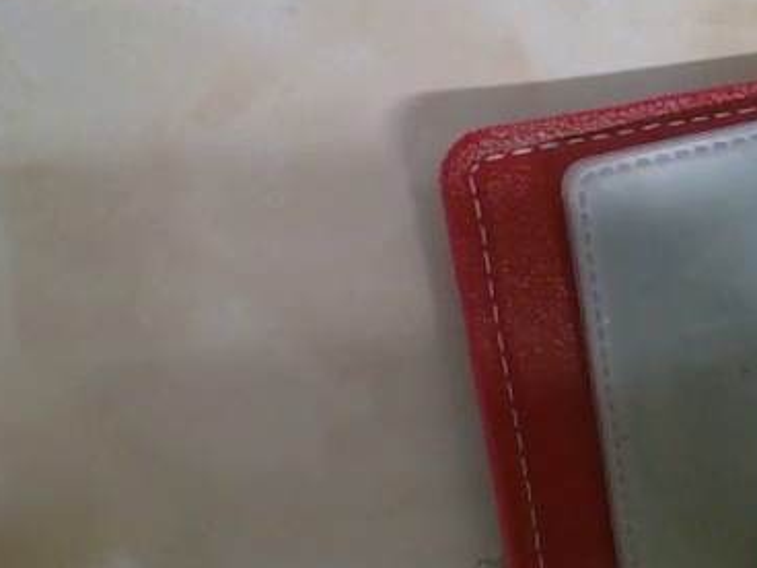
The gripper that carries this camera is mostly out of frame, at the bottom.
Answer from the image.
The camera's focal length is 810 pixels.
Does the wallet lie on the left-hand or right-hand side of the gripper?
right
How far must you still advance to be level with the wallet?
0.4 inches
